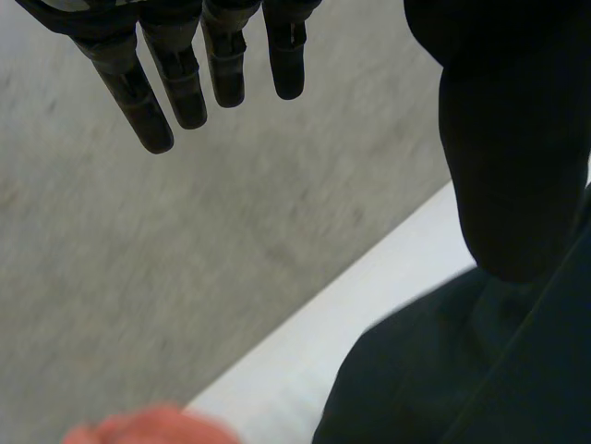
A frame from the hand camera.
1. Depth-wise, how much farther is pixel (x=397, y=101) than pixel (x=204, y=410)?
23.9 cm.
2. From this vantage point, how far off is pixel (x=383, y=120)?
75.5 cm.
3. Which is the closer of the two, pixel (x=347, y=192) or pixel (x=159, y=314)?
Pixel (x=159, y=314).
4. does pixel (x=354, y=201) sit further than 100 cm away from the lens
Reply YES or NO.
NO.
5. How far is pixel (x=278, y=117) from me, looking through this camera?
66.4 cm.
